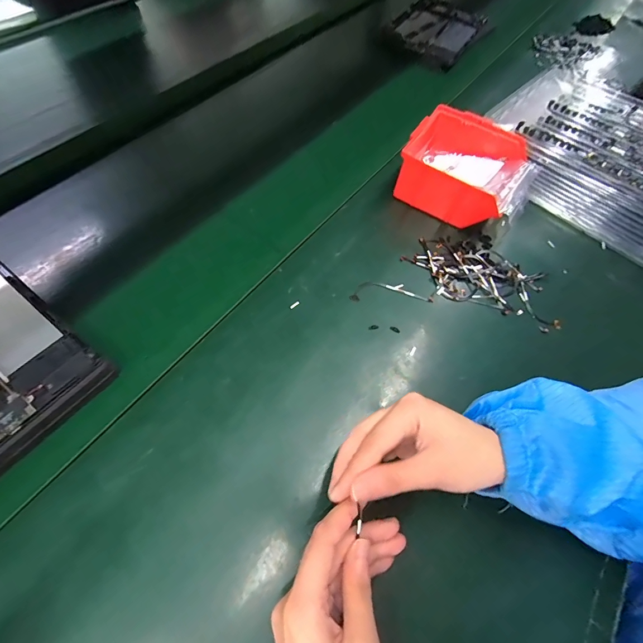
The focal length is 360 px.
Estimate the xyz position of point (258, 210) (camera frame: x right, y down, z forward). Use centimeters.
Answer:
(-7.6, -13.3, 43.2)

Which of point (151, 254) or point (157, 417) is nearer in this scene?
point (157, 417)

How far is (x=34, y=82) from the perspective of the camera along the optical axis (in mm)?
713

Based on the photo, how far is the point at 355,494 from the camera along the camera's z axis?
220 mm

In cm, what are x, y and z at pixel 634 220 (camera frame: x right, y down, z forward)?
(35.9, -11.6, 41.3)

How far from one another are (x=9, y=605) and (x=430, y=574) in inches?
13.66

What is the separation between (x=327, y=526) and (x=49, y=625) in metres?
0.198

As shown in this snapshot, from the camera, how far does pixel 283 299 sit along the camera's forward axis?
37.7cm

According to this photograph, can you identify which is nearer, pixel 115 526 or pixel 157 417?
pixel 115 526

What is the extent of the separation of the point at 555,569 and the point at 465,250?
1.080 feet

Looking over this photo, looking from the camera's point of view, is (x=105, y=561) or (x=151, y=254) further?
(x=151, y=254)

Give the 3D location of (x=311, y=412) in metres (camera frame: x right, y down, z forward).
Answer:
(-0.009, 0.082, 0.324)

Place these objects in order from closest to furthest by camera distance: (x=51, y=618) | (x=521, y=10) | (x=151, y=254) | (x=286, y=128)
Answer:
(x=51, y=618) < (x=151, y=254) < (x=286, y=128) < (x=521, y=10)

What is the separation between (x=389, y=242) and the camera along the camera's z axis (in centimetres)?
43.3

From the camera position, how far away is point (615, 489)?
9.14 inches

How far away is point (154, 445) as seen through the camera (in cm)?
29.3

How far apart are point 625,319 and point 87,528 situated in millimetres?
549

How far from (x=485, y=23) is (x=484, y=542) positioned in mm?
862

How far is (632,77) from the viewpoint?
27.31 inches

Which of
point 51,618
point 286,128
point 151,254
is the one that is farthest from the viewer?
point 286,128

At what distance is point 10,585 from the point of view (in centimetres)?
24.2

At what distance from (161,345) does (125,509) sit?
148mm

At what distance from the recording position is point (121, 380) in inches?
13.16
